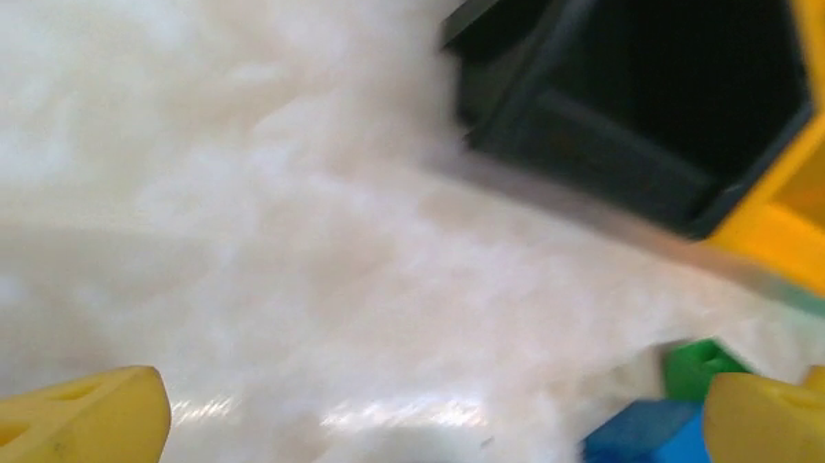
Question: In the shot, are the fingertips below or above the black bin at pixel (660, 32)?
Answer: below

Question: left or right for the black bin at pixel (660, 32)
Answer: right

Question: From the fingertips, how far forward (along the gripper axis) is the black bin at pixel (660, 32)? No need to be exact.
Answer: 20 cm

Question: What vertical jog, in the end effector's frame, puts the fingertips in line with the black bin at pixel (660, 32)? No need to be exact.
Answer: up by 3 cm

